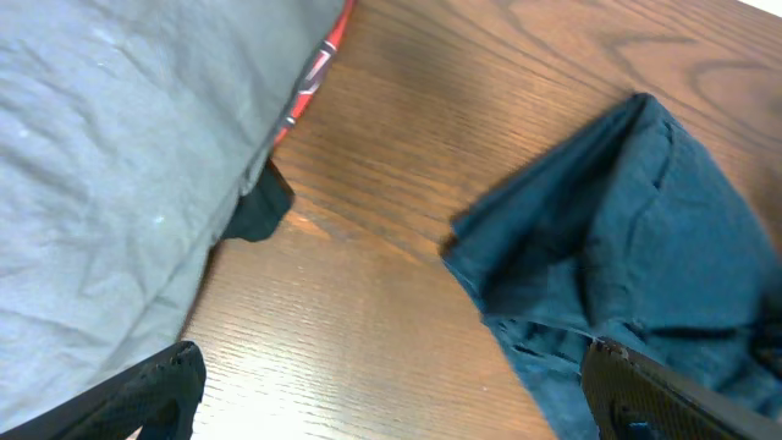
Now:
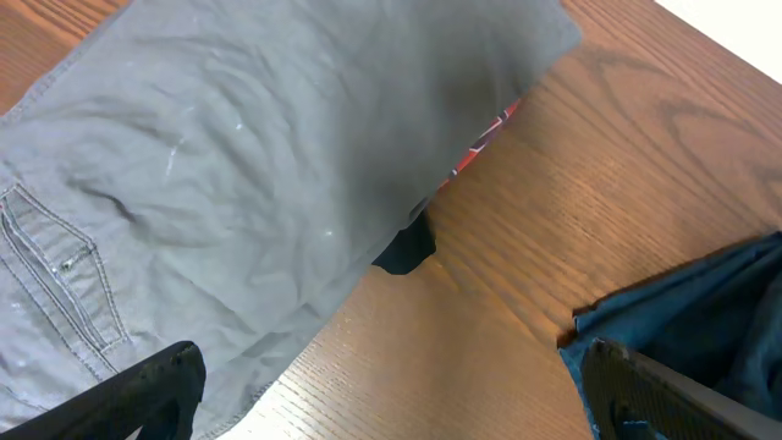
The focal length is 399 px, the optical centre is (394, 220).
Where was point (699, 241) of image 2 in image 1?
[562, 123]
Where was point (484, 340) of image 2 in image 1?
[370, 279]
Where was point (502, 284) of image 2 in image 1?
[374, 219]
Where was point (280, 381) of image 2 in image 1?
hidden
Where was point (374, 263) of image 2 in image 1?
[226, 236]
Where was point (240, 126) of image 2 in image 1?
[24, 132]
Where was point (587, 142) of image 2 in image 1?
[427, 54]
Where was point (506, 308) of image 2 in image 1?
[384, 242]
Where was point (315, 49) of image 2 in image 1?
[88, 26]
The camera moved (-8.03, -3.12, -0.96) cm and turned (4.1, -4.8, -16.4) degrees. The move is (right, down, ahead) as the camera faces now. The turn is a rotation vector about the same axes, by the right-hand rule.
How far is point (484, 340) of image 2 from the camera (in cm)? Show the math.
In image 1: (370, 279)
Lens distortion: small
With the camera's turn undone = (370, 279) rotated by (-4.1, 4.8, 16.4) degrees = (383, 303)
Disparity in x = 383 − 484 = -101 px
Pixels from centre = 383 − 394 = -11 px
Depth = (focal length × move right − pixels from centre × move ahead) / disparity = (399 × (-8.03) − (-11) × (-0.96)) / (-101) = (-3203.97 − 10.56) / (-101) = -3214.53 / (-101) = 31.8 cm
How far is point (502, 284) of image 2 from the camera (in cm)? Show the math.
In image 1: (374, 219)
Lens distortion: small
With the camera's turn undone = (374, 219) rotated by (-4.1, 4.8, 16.4) degrees = (404, 246)
Disparity in x = 404 − 502 = -98 px
Pixels from centre = 404 − 394 = 10 px
Depth = (focal length × move right − pixels from centre × move ahead) / disparity = (399 × (-8.03) − 10 × (-0.96)) / (-98) = (-3203.97 − (-9.6)) / (-98) = -3194.37 / (-98) = 32.6 cm
